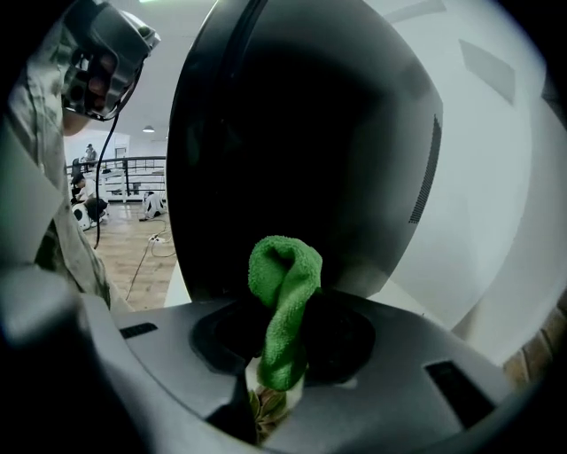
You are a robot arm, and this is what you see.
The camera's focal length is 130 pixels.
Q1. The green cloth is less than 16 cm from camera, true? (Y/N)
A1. Y

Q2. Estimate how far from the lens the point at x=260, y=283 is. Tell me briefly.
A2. Around 8.1 cm.

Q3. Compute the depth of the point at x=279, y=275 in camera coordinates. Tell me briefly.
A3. 8.7 cm from the camera.

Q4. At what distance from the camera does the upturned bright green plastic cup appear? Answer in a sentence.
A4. I can't spot any upturned bright green plastic cup.

